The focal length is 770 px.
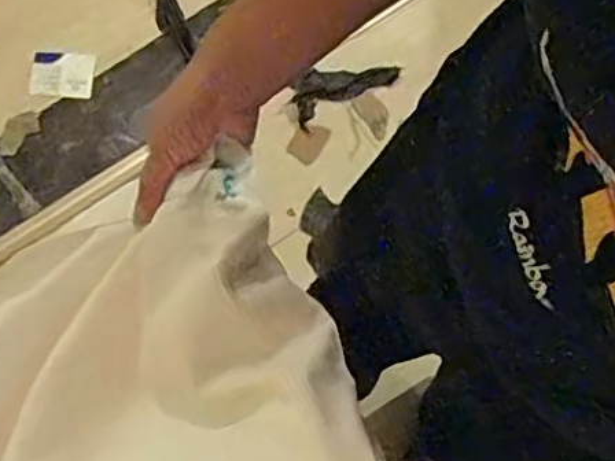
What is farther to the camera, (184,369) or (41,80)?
(41,80)

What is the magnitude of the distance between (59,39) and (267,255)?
3.456 ft

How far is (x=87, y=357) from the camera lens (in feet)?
1.991

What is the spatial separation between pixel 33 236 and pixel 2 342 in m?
0.725

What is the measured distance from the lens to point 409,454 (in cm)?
53.1

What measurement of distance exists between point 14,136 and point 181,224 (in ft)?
3.180

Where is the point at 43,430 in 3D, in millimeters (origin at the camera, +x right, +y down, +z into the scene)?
(-227, 171, 638)

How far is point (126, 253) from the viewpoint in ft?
1.905

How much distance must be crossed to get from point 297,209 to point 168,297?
81.4cm

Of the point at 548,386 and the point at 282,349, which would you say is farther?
the point at 282,349

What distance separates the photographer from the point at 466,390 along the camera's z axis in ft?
1.734

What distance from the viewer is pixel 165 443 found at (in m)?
0.585

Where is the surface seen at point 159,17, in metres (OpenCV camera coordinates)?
(-0.282, -0.403, 1.499)

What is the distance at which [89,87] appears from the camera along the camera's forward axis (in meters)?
1.431

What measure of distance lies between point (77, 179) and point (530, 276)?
3.960 ft

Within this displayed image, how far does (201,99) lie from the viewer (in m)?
0.564

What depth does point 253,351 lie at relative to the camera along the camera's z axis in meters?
0.561

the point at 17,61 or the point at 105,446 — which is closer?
the point at 105,446

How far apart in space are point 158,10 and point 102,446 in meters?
1.070

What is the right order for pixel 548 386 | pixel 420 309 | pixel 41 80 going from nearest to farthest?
pixel 548 386, pixel 420 309, pixel 41 80

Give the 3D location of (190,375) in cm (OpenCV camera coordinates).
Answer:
(-9.0, 11.1, 57.7)

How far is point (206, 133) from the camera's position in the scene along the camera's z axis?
57.3cm

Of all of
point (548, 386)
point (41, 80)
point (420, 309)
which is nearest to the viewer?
point (548, 386)
